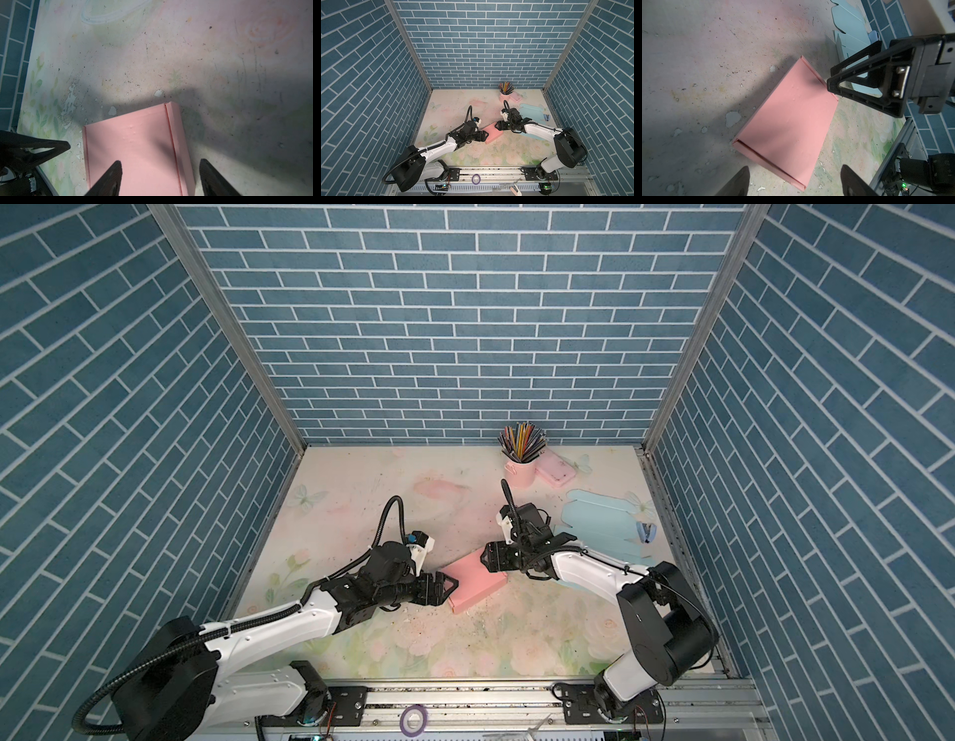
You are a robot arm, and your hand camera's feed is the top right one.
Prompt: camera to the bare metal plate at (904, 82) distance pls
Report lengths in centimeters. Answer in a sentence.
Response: It's roughly 10.1 cm from the lens.

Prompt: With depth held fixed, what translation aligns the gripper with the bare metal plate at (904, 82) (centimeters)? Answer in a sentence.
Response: Jog 10.3 cm right and 6.2 cm up.

